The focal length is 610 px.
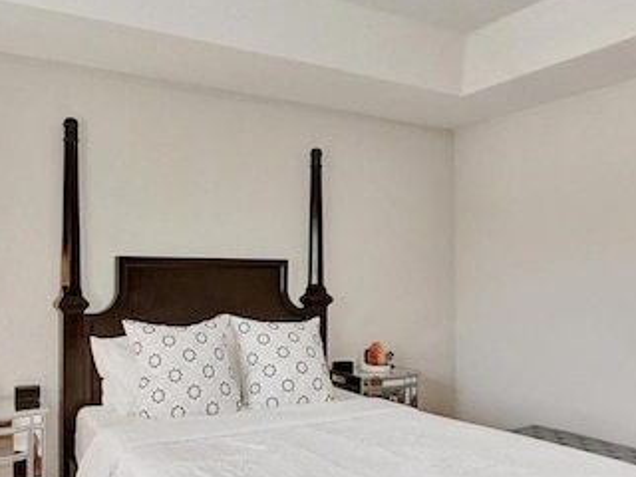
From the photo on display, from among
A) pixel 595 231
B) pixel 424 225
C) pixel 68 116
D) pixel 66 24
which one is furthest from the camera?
pixel 424 225

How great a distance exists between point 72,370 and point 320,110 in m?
2.22

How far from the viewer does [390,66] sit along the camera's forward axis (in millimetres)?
3459

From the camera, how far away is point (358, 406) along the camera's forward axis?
114 inches

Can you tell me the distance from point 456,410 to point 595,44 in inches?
102

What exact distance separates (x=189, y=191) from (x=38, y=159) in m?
0.83

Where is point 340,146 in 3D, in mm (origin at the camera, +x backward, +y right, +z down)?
(-4067, 125, -593)

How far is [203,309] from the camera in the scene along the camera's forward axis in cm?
331

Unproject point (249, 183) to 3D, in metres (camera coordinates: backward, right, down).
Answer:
(-3.62, -0.42, -0.32)

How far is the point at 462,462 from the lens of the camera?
6.84 ft

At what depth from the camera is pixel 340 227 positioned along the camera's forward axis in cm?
404

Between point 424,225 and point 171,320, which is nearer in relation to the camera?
point 171,320

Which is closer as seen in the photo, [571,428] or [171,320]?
[171,320]

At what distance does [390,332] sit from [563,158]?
59.8 inches

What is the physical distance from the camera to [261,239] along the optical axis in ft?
12.0

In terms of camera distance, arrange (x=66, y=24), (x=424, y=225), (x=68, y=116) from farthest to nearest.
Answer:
(x=424, y=225) → (x=68, y=116) → (x=66, y=24)

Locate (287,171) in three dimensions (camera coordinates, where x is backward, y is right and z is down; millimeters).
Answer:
(-3790, -209, -404)

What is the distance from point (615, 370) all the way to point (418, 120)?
6.51ft

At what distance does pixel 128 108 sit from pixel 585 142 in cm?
266

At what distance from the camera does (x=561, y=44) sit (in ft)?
11.0

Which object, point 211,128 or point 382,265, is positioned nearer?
point 211,128

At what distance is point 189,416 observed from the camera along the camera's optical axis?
101 inches

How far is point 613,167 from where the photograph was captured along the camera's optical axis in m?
3.73
